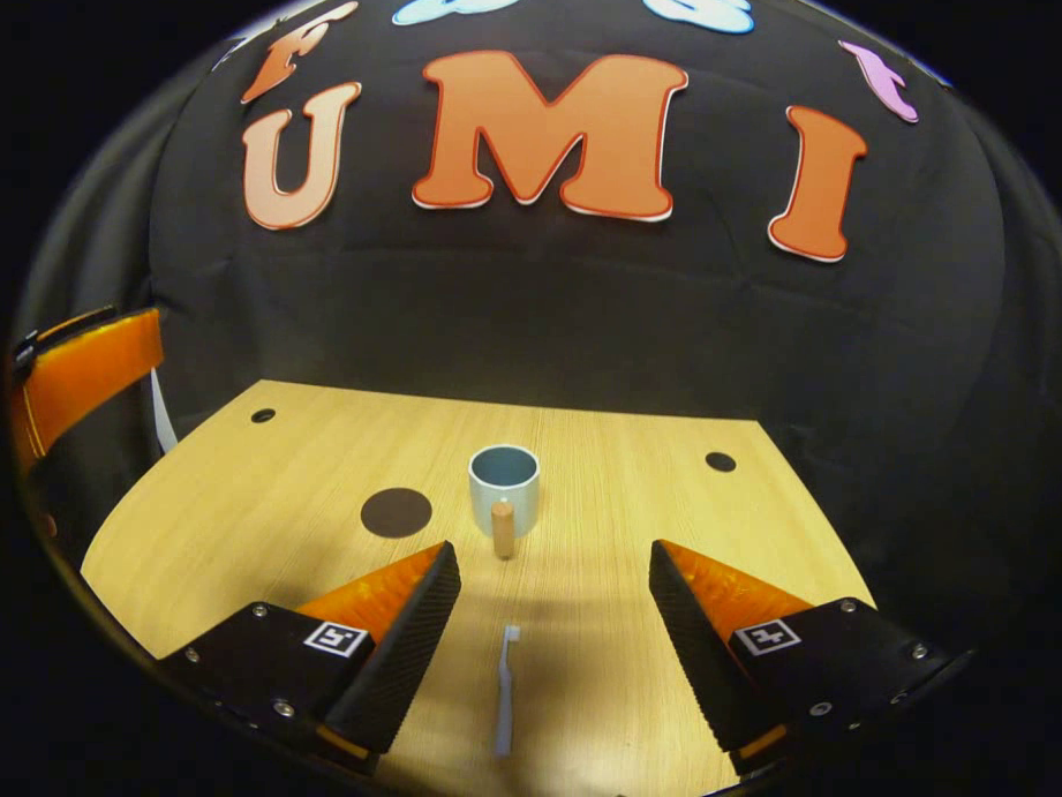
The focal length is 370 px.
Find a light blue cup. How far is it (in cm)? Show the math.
Pixel: (503, 464)
Edges: (471, 491), (537, 491)
Apparent size = 537 - 471 = 66 px
Physical size ≈ 6.7 cm
Depth = focal length · physical size / apparent size = 370 · 6.7 / 66 = 37.6 cm
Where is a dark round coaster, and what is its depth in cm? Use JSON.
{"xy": [394, 510], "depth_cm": 40.1}
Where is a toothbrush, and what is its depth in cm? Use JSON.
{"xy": [513, 631], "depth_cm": 26.7}
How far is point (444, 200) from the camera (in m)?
0.486
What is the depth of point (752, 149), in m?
0.381
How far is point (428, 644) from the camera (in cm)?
9.0
